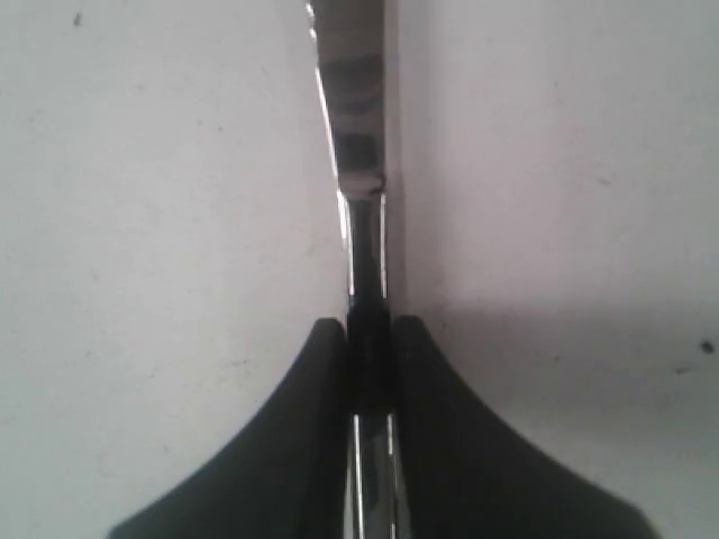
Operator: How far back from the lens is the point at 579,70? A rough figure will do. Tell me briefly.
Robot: That's 5 inches.
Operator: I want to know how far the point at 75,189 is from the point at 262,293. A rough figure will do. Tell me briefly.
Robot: I get 2 inches.
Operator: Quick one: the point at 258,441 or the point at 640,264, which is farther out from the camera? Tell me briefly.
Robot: The point at 640,264 is further away.
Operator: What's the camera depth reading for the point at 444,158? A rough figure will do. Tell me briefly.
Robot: That's 5 inches.
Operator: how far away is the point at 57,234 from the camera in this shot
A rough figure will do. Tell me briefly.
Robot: The camera is 5 inches from the point at 57,234.
